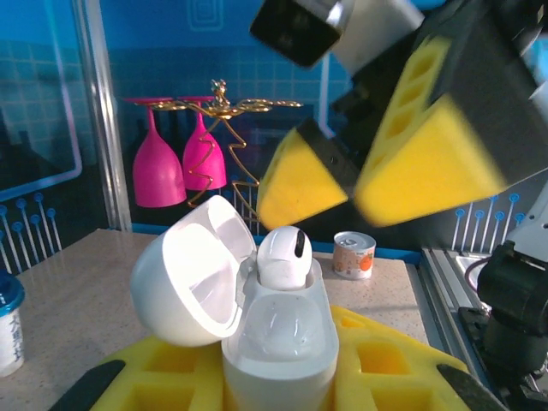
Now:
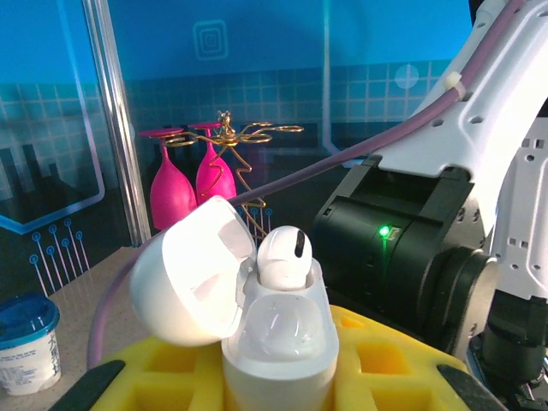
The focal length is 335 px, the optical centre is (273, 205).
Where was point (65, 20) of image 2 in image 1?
out of view
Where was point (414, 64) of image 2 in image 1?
hidden
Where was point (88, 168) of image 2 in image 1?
[64, 140]
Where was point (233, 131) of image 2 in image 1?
[227, 102]
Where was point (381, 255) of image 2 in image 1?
moved
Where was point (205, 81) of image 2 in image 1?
[196, 54]
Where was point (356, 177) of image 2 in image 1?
moved
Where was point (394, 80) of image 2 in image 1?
hidden
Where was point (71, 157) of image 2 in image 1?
[45, 126]
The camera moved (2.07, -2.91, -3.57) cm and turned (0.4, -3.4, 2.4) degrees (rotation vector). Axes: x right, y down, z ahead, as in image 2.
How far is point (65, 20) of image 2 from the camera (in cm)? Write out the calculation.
Same point in image 1: out of view, so can't triangulate
Estimated depth ≈ 67.3 cm
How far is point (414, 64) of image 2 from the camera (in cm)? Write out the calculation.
Same point in image 1: hidden, so can't triangulate
Estimated depth ≈ 62.3 cm
